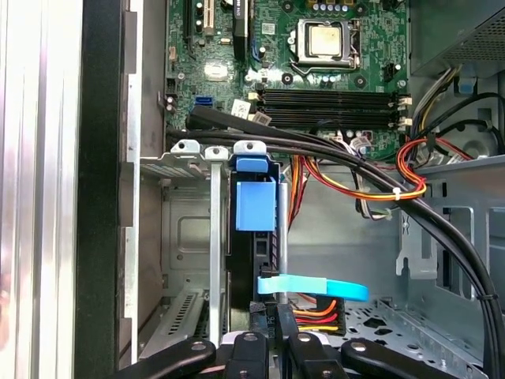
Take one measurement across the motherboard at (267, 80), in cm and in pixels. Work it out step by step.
Actual size ~ 24.2 cm
Endpoints: (166, 80), (406, 80)
Size in pixels = 406 - 166 = 240 px
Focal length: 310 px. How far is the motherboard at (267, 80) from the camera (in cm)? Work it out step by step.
Distance = focal length * actual size / size in pixels = 310 * 24.2 / 240 = 31.3 cm
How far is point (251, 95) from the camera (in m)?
0.299
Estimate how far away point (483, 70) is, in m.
0.313
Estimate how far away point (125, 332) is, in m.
0.150
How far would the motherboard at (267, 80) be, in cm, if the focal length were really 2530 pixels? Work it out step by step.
Distance = focal length * actual size / size in pixels = 2530 * 24.2 / 240 = 255.1 cm
